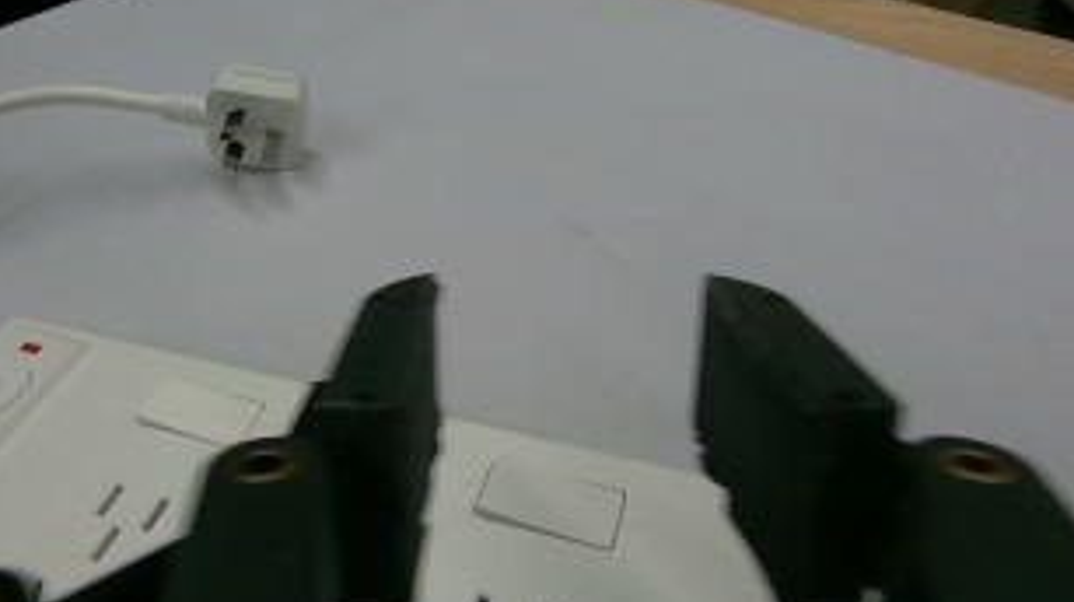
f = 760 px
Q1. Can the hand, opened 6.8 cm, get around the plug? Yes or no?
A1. Yes

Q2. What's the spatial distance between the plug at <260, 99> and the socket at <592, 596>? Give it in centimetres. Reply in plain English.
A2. roughly 21.2 cm

